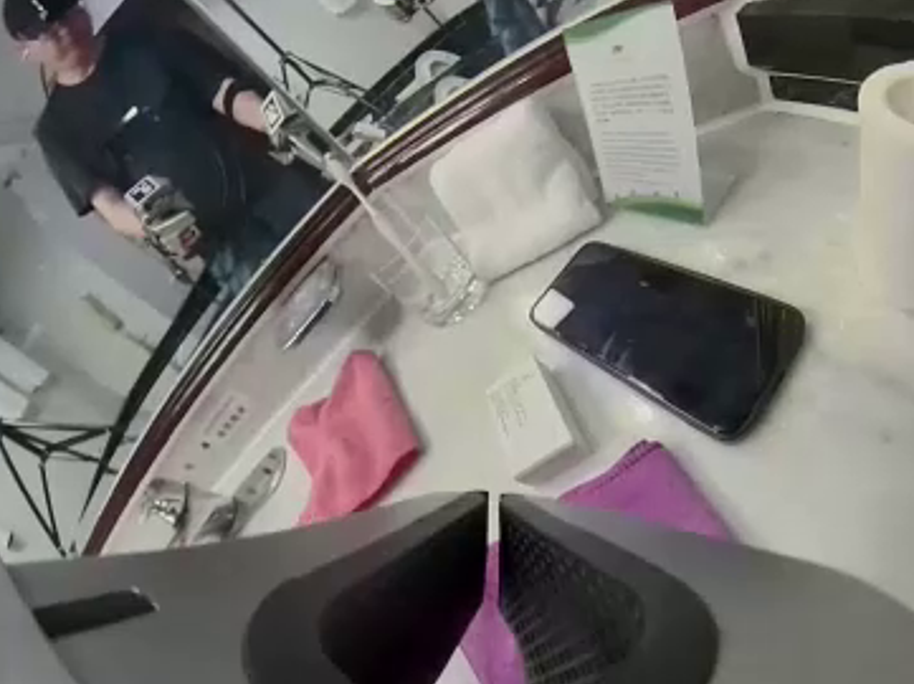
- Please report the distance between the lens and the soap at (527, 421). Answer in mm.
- About 215 mm
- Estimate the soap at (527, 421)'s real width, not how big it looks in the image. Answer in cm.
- About 4.5 cm
